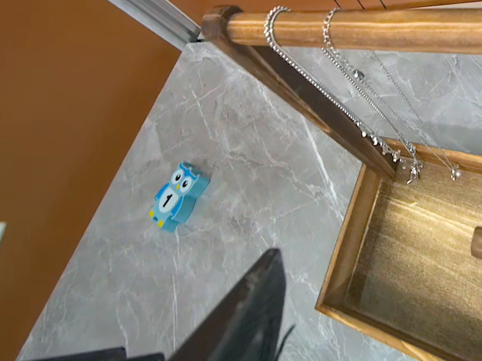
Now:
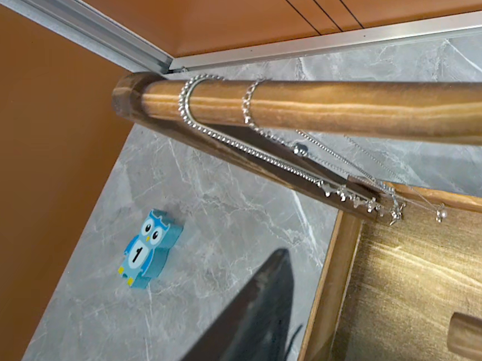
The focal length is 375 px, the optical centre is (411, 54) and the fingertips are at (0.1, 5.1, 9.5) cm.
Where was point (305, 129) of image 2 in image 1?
[374, 47]
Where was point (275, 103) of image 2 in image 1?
[352, 24]
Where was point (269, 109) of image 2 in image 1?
[346, 29]
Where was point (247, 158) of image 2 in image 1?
[298, 95]
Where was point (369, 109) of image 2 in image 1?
[434, 25]
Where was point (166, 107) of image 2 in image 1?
[251, 31]
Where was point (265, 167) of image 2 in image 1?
[311, 106]
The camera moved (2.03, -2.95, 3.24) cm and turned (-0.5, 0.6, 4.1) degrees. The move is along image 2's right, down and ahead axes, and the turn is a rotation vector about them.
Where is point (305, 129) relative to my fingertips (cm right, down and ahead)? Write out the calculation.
Match in image 1: (374, 47)
Lens distortion: small
With the camera's turn undone = (374, 47) rotated by (0.5, -0.6, -4.1) degrees = (370, 47)
Disparity in y = 47 - 129 = -82 px
Pixels from centre = 47 - 54 = -7 px
Depth = (focal length × move down - pixels from centre × move ahead) / disparity = (375 × (-2.95) - (-7) × 3.24) / (-82) = (-1106.25 - (-22.68)) / (-82) = -1083.57 / (-82) = 13.2 cm
Right of the camera ≈ -3.8 cm
Down from the camera ≈ 2.5 cm
From the fingertips = (right, down, depth) - fingertips = (-3.8, 2.5, 13.2) - (0.1, 5.1, 9.5) = (-3.9, -2.6, 3.7) cm
Between the fingers? no
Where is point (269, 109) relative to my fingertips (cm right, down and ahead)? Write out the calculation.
Match in image 1: (346, 29)
Lens distortion: small
With the camera's turn undone = (346, 29) rotated by (0.5, -0.6, -4.1) degrees = (340, 31)
Disparity in y = 31 - 109 = -78 px
Pixels from centre = 31 - 54 = -23 px
Depth = (focal length × move down - pixels from centre × move ahead) / disparity = (375 × (-2.95) - (-23) × 3.24) / (-78) = (-1106.25 - (-74.52)) / (-78) = -1031.73 / (-78) = 13.2 cm
Right of the camera ≈ -5.0 cm
Down from the camera ≈ 1.8 cm
From the fingertips = (right, down, depth) - fingertips = (-5.0, 1.8, 13.2) - (0.1, 5.1, 9.5) = (-5.1, -3.3, 3.7) cm
Between the fingers? no
